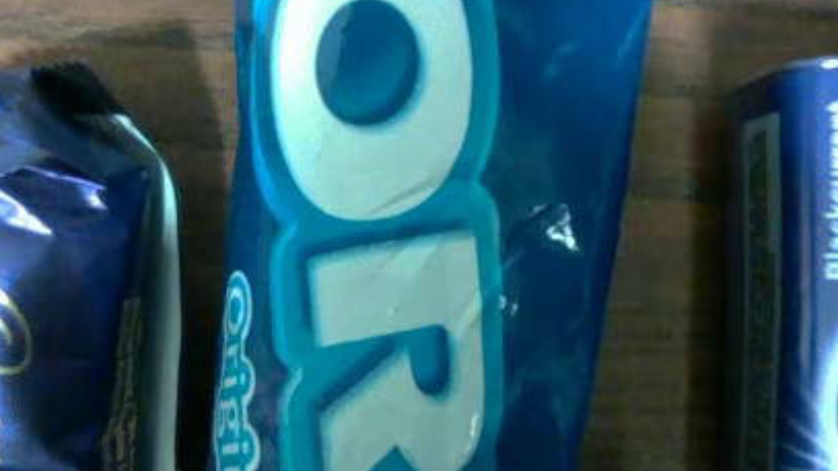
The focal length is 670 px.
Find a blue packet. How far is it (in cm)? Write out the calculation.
Pixel: (445, 23)
Endpoints: (227, 266), (607, 284)
Apparent size = √((607 − 227)² + (284 − 266)²) = 380 px
Real size ≈ 3.6 cm
Depth = focal length × real size ÷ apparent size = 670 × 3.6 ÷ 380 = 6.3 cm
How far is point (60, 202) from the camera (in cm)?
7.4
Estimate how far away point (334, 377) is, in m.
0.059
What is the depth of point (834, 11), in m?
0.098
